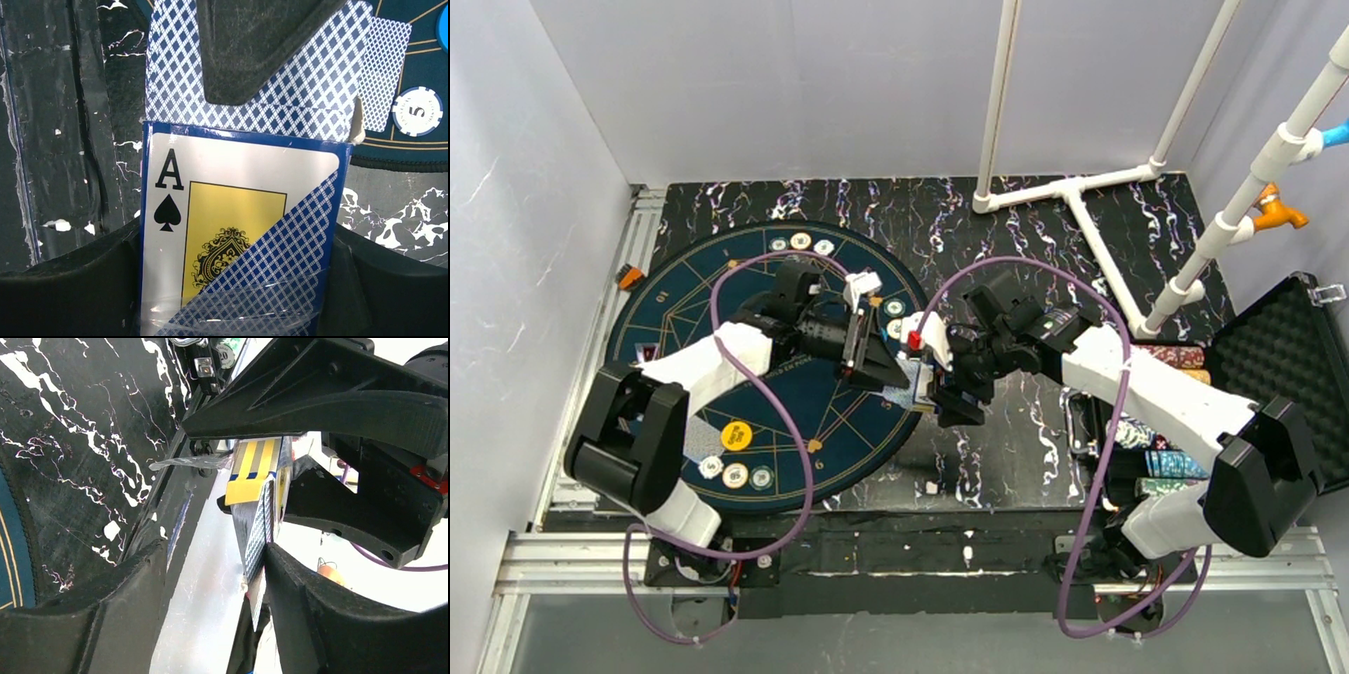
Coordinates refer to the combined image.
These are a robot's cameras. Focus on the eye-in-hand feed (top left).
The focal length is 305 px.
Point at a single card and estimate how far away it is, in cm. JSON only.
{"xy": [387, 70], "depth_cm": 24.4}
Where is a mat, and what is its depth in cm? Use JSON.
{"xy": [429, 137], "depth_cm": 24.9}
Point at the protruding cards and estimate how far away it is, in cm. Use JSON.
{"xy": [170, 70], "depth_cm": 9.2}
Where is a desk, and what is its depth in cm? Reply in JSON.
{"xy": [429, 210], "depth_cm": 26.0}
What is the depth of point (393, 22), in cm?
24.0
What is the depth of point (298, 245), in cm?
9.5
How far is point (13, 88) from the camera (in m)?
0.281
